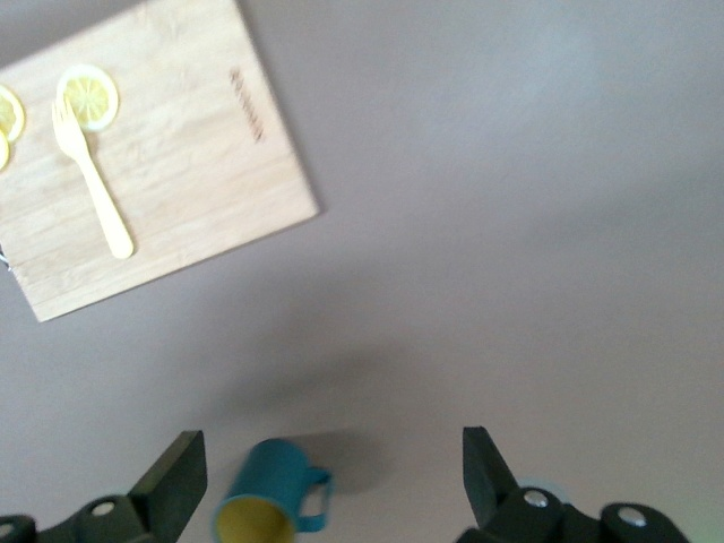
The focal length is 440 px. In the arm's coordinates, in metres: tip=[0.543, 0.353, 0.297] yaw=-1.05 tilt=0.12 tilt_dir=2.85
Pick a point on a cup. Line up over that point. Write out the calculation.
Cup: pixel (260, 511)
Spot straight below the gripper: (375, 275)
Error right in the picture ≈ -0.121 m
Error up in the picture ≈ -0.247 m
Picture right, in the arm's axes = (cos(yaw), sin(yaw)) = (cos(-1.05), sin(-1.05)) = (0.498, -0.867)
Picture up, in the arm's axes = (-sin(yaw), cos(yaw)) = (0.867, 0.498)
Move = error right · picture right + error up · picture up = -0.121 · (0.498, -0.867) + (-0.247) · (0.867, 0.498) = (-0.274, -0.018) m
New position = tip + move = (0.543, 0.353) + (-0.274, -0.018) = (0.269, 0.335) m
Distance to move = √((-0.274)² + (-0.018)²) = 0.275 m
Lined up before the move (within 0.02 m)? 0.275 ≥ 0.02, so no
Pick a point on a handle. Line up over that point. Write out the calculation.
Handle: pixel (119, 240)
Spot straight below the gripper: (375, 275)
Error right in the picture ≈ -0.253 m
Error up in the picture ≈ 0.040 m
Picture right, in the arm's axes = (cos(yaw), sin(yaw)) = (cos(-1.05), sin(-1.05)) = (0.498, -0.867)
Picture up, in the arm's axes = (-sin(yaw), cos(yaw)) = (0.867, 0.498)
Move = error right · picture right + error up · picture up = -0.253 · (0.498, -0.867) + 0.040 · (0.867, 0.498) = (-0.091, 0.239) m
New position = tip + move = (0.543, 0.353) + (-0.091, 0.239) = (0.452, 0.592) m
Distance to move = √((-0.091)² + 0.239²) = 0.256 m
Lined up before the move (within 0.02 m)? 0.256 ≥ 0.02, so no
